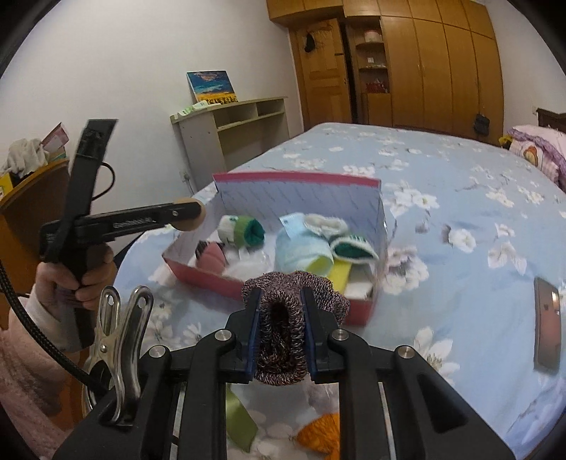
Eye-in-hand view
* **less depth (the point at (117, 183) vs the bed seen at (460, 219)):** bed seen at (460, 219)
* **the point at (436, 357) depth value (centimeters):** 14.5
* **the pink sponge seen at (212, 256) range from camera (centimeters):** 26.8
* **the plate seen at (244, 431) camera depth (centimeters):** no plate in view
